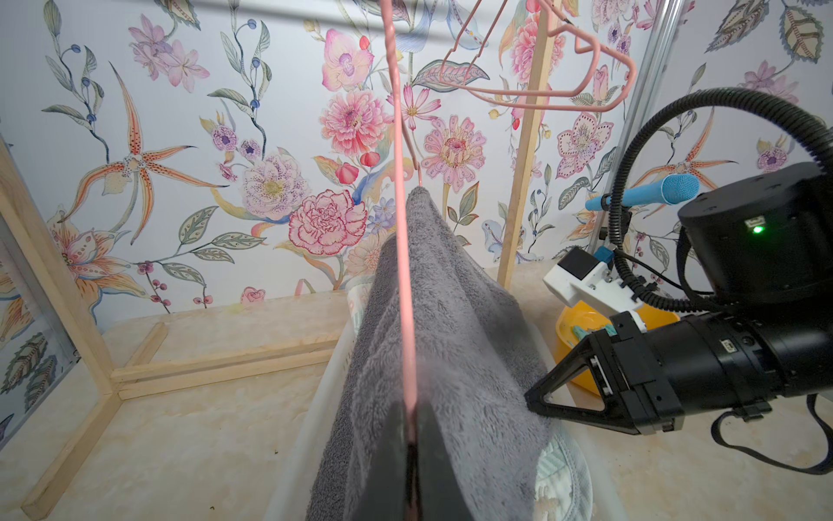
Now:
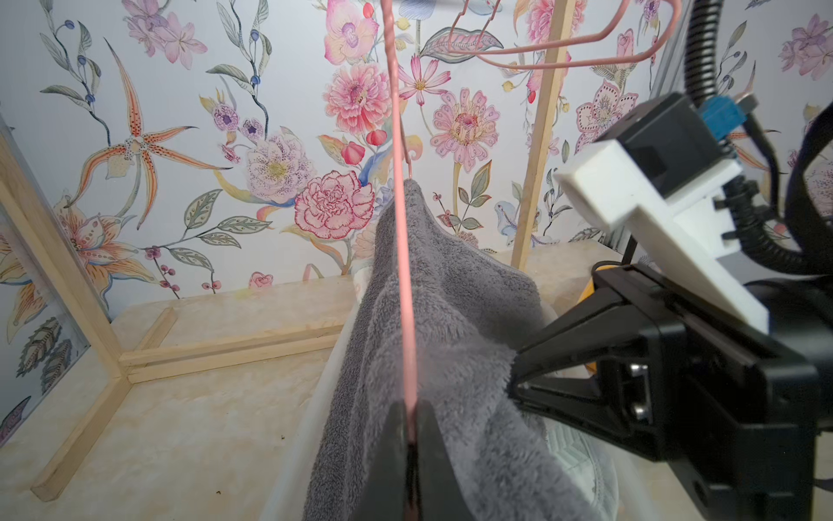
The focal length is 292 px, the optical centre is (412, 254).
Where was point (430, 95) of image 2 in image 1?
[421, 120]
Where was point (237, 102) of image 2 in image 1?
[236, 124]
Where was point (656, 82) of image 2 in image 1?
[629, 113]
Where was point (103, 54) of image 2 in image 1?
[107, 77]
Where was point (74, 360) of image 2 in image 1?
[59, 376]
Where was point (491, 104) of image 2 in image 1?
[478, 130]
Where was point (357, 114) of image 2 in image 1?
[352, 137]
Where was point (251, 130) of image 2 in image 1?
[249, 151]
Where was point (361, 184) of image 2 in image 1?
[354, 202]
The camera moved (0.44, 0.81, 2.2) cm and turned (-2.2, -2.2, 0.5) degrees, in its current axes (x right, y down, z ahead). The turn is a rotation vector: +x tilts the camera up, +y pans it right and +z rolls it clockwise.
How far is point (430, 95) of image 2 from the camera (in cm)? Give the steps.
In image 1: (421, 120)
Lens distortion: small, but non-square pixels can throw off triangulation
Estimated depth ~ 55.0 cm
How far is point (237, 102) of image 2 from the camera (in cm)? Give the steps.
In image 1: (236, 124)
Lens distortion: small, but non-square pixels can throw off triangulation
Estimated depth ~ 47.0 cm
